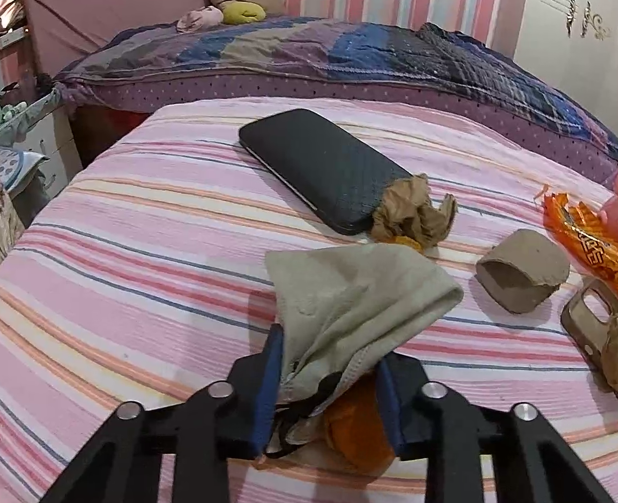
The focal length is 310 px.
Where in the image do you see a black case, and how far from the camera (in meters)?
(321, 168), 0.223 meters

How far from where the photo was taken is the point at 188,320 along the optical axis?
0.487 feet

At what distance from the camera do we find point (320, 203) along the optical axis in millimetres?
203

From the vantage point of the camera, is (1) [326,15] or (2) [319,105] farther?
(1) [326,15]

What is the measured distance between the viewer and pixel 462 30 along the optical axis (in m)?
1.82

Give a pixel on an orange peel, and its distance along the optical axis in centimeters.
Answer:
[359, 432], 9.7 centimeters

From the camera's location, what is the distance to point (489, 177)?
24.5cm

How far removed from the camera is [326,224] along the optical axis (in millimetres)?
203

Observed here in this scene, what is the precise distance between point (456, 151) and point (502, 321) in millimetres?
181

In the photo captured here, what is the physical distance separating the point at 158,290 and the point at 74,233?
0.334ft

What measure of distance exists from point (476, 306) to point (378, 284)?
91 millimetres

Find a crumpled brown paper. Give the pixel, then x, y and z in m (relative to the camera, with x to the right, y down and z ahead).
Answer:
(412,213), at (0.055, -0.021, 0.160)

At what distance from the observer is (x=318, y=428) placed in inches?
4.09

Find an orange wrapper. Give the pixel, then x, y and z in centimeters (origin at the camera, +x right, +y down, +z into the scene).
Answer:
(588, 248), at (22.5, -0.3, 17.6)

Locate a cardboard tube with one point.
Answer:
[522, 273]

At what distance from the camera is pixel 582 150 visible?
1.848ft

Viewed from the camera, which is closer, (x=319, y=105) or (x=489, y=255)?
(x=489, y=255)

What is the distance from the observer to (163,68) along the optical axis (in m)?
0.75

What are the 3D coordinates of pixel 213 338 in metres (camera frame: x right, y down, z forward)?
(-0.047, 0.042, 0.143)

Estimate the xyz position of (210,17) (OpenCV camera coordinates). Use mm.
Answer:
(-524, -1199, 1209)

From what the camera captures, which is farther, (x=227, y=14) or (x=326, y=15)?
(x=326, y=15)

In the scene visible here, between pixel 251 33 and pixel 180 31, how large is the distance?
2.106 ft
